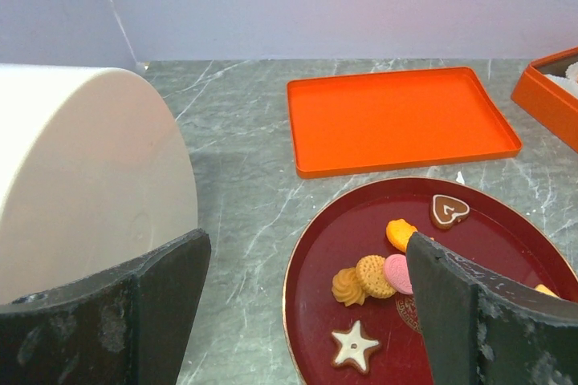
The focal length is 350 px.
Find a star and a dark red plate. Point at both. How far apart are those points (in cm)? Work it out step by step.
Star: at (356, 345), depth ≈ 32.6 cm
Dark red plate: at (495, 238), depth ≈ 40.7 cm
Offset across the image ≈ 19.5 cm
Depth offset = 40.7 - 32.6 = 8.1 cm
Straight-line distance = √(offset across the image² + depth offset²) = √(19.5² + 8.1²) = 21.1 cm
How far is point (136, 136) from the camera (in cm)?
25.2
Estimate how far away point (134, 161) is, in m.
0.25
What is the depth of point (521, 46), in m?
0.62
